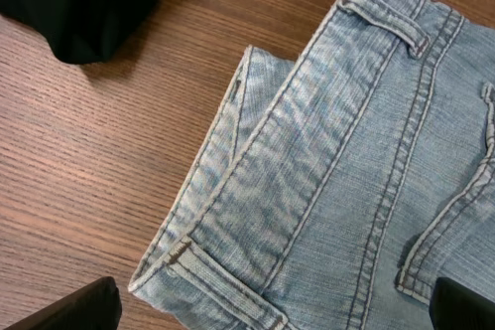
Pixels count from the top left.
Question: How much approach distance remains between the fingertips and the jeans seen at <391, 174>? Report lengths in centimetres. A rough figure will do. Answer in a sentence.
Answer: The jeans seen at <391, 174> lies ahead of the gripper tips, along the gripper axis, by 10 centimetres.

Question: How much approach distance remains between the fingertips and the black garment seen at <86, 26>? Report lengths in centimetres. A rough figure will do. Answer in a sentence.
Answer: The black garment seen at <86, 26> lies ahead of the gripper tips, along the gripper axis, by 8 centimetres.

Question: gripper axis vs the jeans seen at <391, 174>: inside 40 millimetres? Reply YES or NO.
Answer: NO

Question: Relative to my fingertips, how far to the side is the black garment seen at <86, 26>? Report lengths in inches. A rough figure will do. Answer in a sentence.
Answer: For the fingers to line up with the black garment seen at <86, 26>, the hand should shift 3 inches left.

